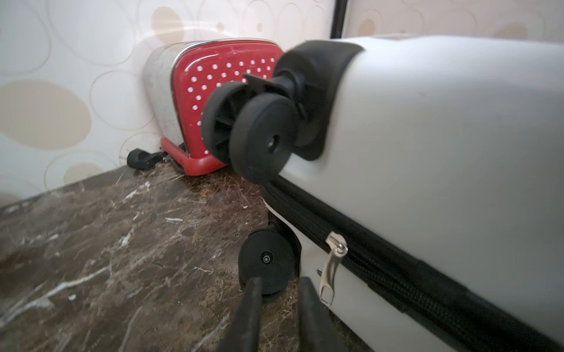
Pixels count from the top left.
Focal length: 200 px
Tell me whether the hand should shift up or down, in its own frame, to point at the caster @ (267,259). Down.
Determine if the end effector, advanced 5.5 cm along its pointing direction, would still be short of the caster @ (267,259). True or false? True.
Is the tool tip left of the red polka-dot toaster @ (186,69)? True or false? False.
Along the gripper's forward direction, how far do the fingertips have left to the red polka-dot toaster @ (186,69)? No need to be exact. 10 in.
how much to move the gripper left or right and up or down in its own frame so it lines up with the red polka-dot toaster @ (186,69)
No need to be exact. 5 in left; 3 in up.
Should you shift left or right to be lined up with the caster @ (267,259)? Left.
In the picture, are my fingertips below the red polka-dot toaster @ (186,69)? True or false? True.
